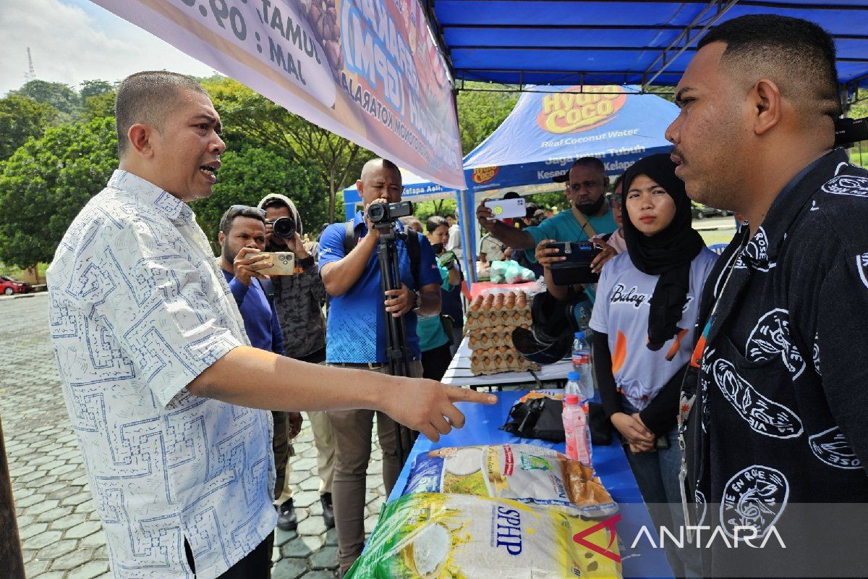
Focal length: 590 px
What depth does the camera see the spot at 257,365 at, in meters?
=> 1.074 meters
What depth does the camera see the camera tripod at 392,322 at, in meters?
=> 2.146 meters
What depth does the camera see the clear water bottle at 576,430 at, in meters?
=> 1.637 meters
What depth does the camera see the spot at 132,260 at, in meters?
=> 1.103 meters
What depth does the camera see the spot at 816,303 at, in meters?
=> 0.906 meters
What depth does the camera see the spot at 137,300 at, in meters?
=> 1.090 meters
